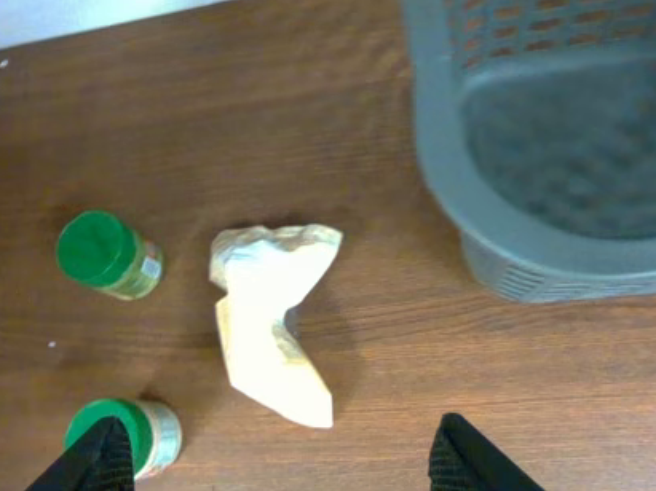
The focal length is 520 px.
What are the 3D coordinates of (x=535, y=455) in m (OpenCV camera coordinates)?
(0.169, 0.171, 0.418)

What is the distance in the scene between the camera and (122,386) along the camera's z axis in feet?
1.627

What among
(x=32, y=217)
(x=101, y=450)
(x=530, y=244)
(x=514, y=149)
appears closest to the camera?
(x=101, y=450)

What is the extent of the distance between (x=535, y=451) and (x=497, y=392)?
0.177ft

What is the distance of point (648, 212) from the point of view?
44.3 cm

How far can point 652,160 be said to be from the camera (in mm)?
457

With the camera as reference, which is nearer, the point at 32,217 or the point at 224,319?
the point at 224,319

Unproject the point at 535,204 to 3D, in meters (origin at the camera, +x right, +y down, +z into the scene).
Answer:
(0.184, -0.036, 0.465)

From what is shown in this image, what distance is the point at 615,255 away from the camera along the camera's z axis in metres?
0.200

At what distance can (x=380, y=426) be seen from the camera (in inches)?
17.52

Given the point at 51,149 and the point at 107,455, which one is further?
the point at 51,149

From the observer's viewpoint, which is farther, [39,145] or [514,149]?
[39,145]

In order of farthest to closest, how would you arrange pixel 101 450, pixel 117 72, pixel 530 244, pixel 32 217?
pixel 117 72, pixel 32 217, pixel 530 244, pixel 101 450

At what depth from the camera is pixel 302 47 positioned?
58.7 centimetres

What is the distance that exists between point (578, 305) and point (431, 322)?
0.126m

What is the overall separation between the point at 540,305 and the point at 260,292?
24.3 cm

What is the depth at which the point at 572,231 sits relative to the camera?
45.0cm

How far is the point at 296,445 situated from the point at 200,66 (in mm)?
431

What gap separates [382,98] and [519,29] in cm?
14.4

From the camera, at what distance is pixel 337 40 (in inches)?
22.89

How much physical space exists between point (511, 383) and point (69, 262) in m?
0.401

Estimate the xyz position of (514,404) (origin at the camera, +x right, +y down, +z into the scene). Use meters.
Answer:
(0.156, 0.134, 0.433)

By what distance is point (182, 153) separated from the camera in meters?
0.570
